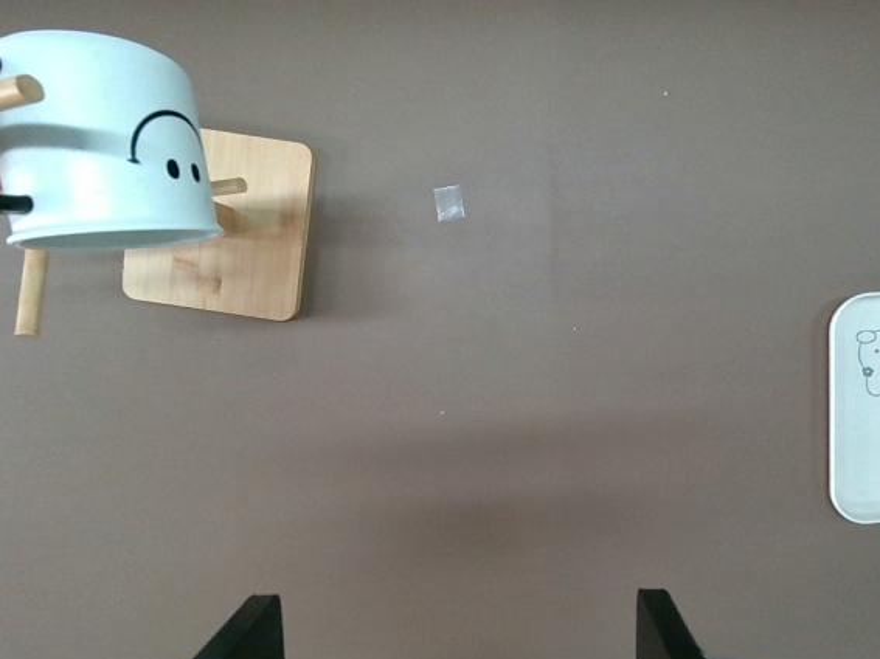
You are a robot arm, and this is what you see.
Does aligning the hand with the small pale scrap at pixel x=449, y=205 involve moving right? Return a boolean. False
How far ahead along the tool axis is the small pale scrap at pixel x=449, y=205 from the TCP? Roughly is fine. ~40 cm
